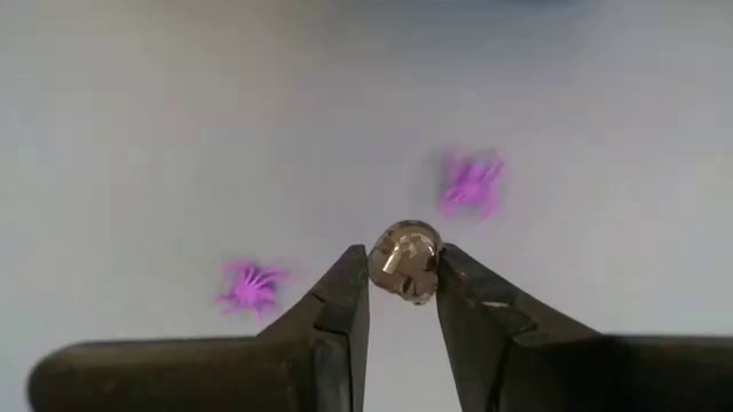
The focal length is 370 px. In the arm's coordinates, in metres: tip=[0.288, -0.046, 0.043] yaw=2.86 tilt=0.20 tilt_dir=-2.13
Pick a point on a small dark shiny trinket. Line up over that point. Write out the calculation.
Small dark shiny trinket: at (408, 258)
Where the gripper would land: (399, 269)
Error right in the picture ≈ 0.001 m
Error up in the picture ≈ 0.007 m
Picture right, in the arm's axes = (cos(yaw), sin(yaw)) = (cos(2.86), sin(2.86)) = (-0.961, 0.278)
Picture up, in the arm's axes = (-sin(yaw), cos(yaw)) = (-0.278, -0.961)
Move = error right * picture right + error up * picture up = 0.001 * (-0.961, 0.278) + 0.007 * (-0.278, -0.961) = (-0.003, -0.006) m
Goal = tip + move = (0.288, -0.046) + (-0.003, -0.006) = (0.285, -0.052) m
Length of the move = sqrt((-0.003)^2 + (-0.006)^2) = 0.007 m
Lined up before the move (within 0.02 m)? 0.007 < 0.02, so yes
